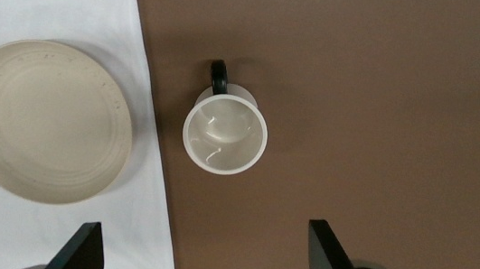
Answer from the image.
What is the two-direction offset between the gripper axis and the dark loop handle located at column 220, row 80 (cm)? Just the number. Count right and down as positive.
(0.3, -5.3)
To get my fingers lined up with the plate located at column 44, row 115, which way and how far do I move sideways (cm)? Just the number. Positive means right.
-23.4
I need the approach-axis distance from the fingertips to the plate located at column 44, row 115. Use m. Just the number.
0.308
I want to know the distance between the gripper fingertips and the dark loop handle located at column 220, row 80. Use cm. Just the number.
25.3
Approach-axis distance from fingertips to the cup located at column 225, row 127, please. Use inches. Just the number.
12.4
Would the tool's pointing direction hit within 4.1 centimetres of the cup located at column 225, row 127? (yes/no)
Yes
